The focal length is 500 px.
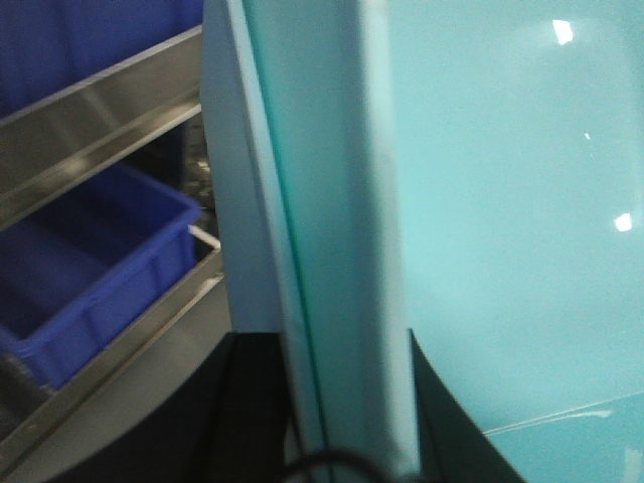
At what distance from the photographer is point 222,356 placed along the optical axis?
0.310 ft

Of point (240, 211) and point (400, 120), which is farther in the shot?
point (400, 120)

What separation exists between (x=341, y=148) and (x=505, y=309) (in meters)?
0.169

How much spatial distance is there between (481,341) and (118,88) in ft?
1.403

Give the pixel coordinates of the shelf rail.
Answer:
(131, 343)

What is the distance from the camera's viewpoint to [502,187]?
0.214 meters

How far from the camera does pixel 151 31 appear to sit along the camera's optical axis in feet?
1.702

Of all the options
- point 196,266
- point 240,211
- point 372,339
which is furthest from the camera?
point 196,266

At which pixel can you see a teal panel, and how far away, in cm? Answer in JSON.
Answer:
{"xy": [484, 200], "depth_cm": 21.1}

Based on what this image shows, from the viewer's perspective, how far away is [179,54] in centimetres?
54.9

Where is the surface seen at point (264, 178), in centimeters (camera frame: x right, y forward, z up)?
(-0.9, 9.6, 0.8)

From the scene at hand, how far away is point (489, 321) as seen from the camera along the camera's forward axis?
0.703 feet

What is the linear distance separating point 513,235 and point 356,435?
0.161 meters

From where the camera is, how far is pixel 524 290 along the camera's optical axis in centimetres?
21.6

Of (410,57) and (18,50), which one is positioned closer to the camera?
(410,57)

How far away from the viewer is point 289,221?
9.4 centimetres

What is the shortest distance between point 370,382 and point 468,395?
0.540 ft

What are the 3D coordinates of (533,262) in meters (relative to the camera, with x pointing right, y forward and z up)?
(0.097, 0.217, -0.018)

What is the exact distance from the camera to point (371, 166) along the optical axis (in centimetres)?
6.8
